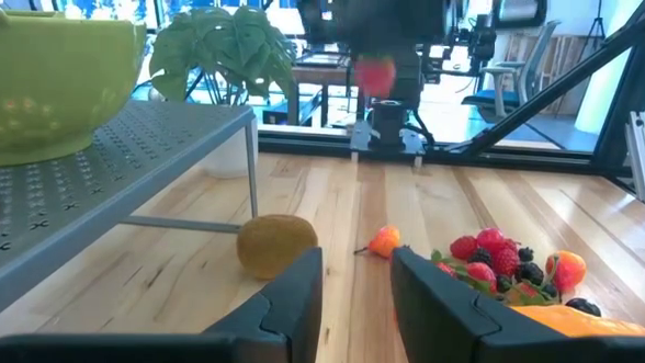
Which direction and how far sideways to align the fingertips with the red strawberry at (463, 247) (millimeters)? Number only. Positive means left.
-121
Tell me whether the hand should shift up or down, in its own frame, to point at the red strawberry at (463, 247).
down
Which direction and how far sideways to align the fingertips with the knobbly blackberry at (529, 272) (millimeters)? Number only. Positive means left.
-169
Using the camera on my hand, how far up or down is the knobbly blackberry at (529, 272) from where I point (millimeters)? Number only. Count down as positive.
115
